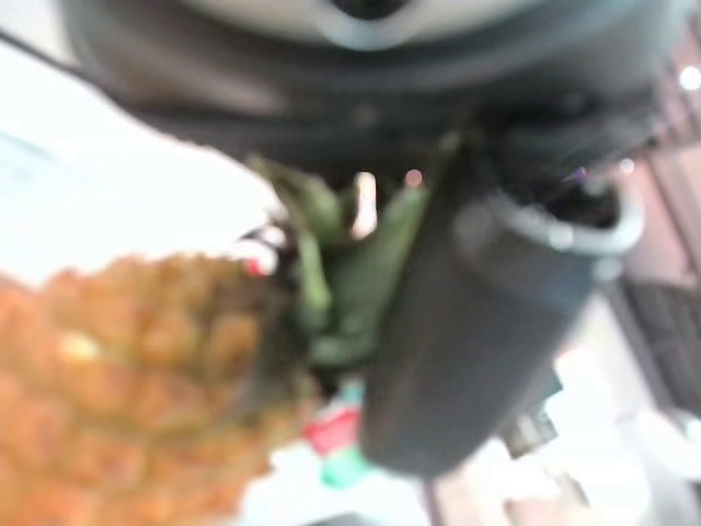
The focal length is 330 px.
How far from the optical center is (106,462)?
0.085 metres

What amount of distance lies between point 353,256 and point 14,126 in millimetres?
189

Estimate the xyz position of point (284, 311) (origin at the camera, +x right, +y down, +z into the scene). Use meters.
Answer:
(-0.024, 0.011, 0.098)

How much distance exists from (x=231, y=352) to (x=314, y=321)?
2.9cm

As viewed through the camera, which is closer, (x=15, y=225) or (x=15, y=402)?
(x=15, y=402)

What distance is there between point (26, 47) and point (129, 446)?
0.645 feet

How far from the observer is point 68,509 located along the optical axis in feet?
0.265

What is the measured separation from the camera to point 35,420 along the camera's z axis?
0.269ft

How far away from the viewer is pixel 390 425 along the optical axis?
0.256 ft

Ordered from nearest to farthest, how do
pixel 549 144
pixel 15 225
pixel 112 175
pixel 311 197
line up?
pixel 549 144, pixel 311 197, pixel 15 225, pixel 112 175

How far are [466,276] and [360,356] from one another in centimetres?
4.1

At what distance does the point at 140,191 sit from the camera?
201 millimetres

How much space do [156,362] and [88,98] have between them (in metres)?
0.203

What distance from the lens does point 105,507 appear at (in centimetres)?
8.4

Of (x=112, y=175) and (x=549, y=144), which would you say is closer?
(x=549, y=144)

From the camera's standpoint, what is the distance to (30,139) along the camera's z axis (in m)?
0.156

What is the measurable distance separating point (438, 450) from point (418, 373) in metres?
0.023

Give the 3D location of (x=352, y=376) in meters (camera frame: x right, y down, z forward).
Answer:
(-0.004, 0.026, 0.088)

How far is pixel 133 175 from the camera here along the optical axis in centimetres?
20.2

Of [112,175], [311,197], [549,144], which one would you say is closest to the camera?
[549,144]

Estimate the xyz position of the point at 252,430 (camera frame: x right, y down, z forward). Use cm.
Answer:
(-3.3, 4.5, 9.7)

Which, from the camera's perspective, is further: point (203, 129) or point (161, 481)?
point (161, 481)

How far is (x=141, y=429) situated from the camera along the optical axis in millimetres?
88
